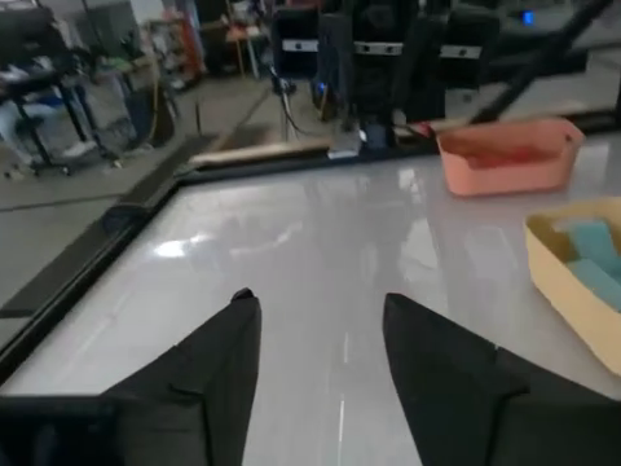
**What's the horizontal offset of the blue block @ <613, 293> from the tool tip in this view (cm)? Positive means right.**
+22.3

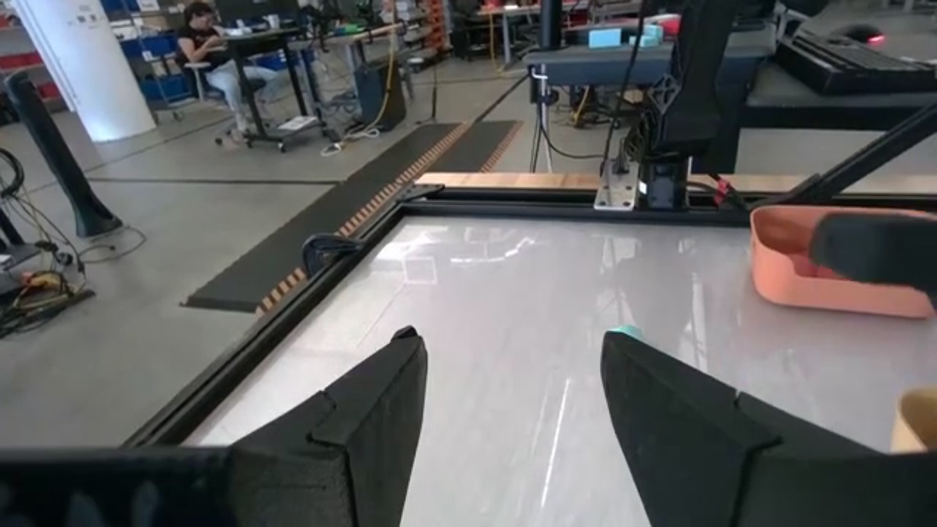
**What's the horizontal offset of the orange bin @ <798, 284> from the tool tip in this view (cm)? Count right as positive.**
+27.2

